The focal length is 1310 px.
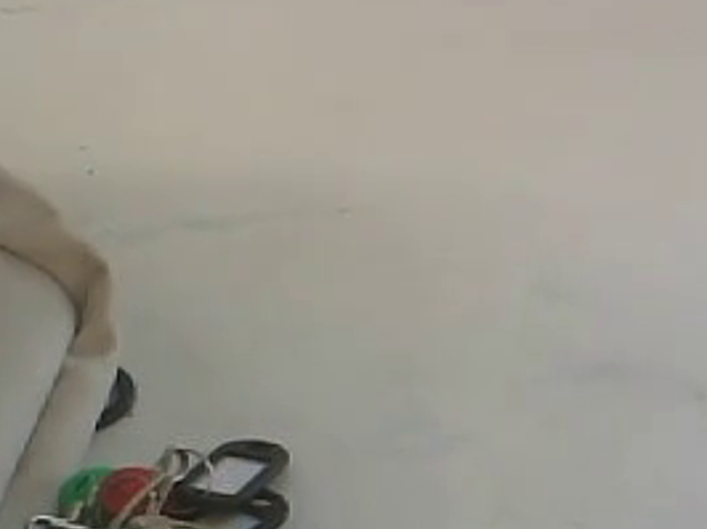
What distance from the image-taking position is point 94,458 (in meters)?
0.376

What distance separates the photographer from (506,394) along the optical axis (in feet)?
1.314

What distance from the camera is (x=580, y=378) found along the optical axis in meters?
0.406

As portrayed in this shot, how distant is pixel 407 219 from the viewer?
491mm

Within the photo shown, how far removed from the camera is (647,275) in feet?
1.494

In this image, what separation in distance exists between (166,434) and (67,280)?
6.3cm

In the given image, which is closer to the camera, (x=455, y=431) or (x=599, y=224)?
(x=455, y=431)

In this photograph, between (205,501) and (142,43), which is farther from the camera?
(142,43)

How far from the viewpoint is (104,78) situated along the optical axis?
1.968ft

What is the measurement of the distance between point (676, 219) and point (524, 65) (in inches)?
5.74

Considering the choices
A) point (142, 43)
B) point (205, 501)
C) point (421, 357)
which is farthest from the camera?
point (142, 43)

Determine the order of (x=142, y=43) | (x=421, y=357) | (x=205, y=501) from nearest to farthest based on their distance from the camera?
(x=205, y=501) < (x=421, y=357) < (x=142, y=43)

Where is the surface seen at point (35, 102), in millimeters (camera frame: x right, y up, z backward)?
(-138, 70, -580)

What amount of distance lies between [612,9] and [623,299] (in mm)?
259

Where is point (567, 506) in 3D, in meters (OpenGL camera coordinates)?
(0.059, -0.067, -0.357)

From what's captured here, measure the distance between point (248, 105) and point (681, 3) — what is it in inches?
9.26

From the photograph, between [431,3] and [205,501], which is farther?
[431,3]

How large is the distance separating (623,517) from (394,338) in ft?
0.342

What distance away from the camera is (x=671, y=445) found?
379 millimetres

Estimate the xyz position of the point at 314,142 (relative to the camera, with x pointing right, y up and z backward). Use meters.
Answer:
(-0.016, 0.050, -0.544)

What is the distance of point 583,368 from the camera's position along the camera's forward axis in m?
0.410

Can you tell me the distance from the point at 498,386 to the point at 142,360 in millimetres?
114

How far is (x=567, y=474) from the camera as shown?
1.208ft
